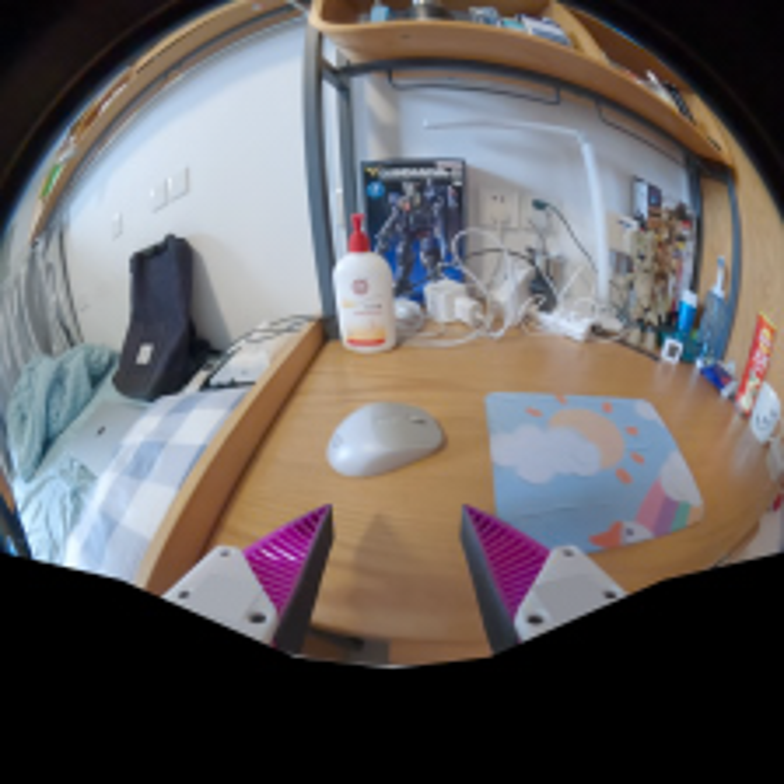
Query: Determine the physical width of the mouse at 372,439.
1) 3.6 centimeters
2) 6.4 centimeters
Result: 2
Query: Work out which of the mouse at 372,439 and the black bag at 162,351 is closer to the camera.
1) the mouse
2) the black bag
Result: 1
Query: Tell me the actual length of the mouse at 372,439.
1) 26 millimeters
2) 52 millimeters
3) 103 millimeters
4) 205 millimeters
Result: 3
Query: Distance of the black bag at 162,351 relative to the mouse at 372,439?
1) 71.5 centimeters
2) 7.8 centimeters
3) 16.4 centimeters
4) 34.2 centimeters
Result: 1
